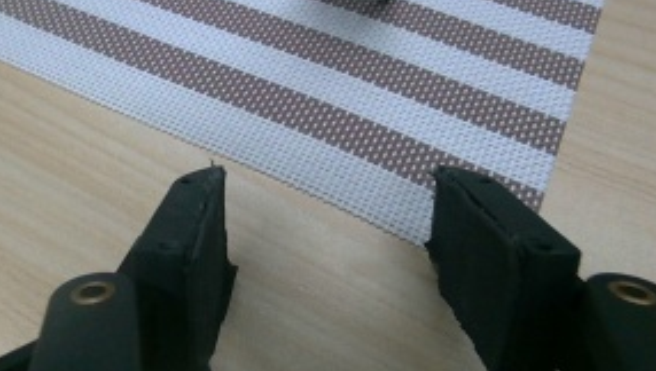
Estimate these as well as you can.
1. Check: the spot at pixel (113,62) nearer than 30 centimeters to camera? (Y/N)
Y
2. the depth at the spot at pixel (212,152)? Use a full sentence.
The camera is separated from the spot at pixel (212,152) by 12.4 centimeters.
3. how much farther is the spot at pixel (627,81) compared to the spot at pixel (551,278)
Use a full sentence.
The distance from the camera to the spot at pixel (627,81) minus the distance to the spot at pixel (551,278) comes out to 7.2 centimeters.
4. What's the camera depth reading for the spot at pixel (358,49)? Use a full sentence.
The camera is separated from the spot at pixel (358,49) by 14.1 centimeters.
